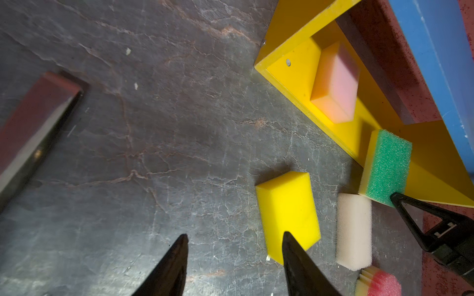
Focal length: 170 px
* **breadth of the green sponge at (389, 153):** 0.08 m.
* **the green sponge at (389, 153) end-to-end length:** 0.12 m.
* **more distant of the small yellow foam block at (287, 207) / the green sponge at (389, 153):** The green sponge.
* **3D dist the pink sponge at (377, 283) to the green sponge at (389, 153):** 0.22 m.
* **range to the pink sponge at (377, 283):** 0.30 m.
